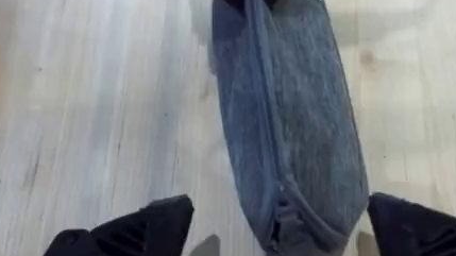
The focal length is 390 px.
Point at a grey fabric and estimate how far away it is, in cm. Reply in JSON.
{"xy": [284, 92], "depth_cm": 21.4}
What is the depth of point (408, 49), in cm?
30.5
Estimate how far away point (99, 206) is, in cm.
28.1
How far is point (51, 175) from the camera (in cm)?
29.0
